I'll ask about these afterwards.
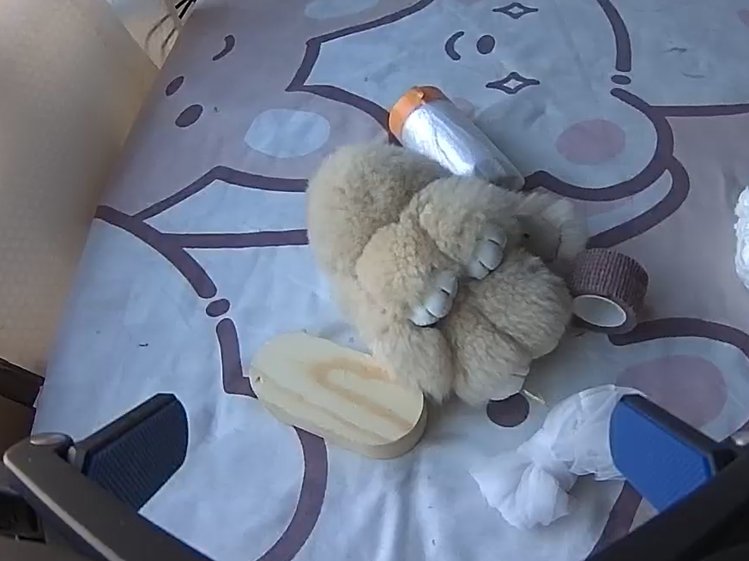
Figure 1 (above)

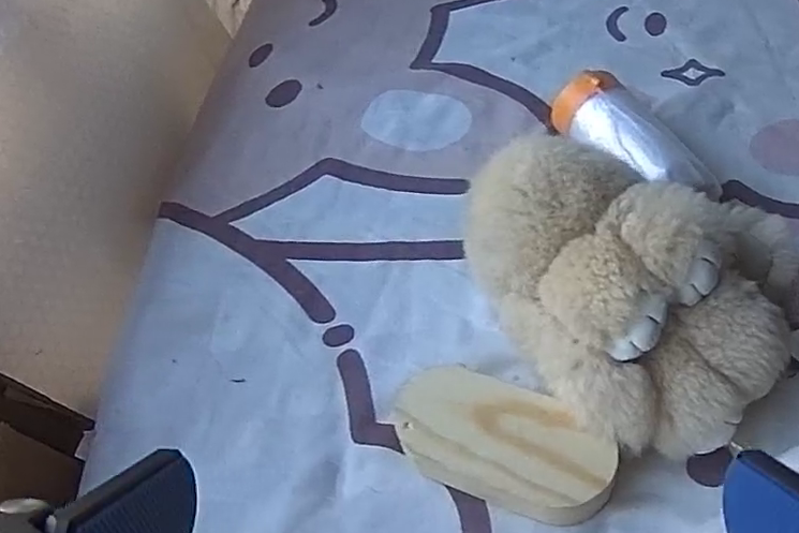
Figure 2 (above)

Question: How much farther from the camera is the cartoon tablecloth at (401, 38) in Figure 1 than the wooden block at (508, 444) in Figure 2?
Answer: 7.5 in

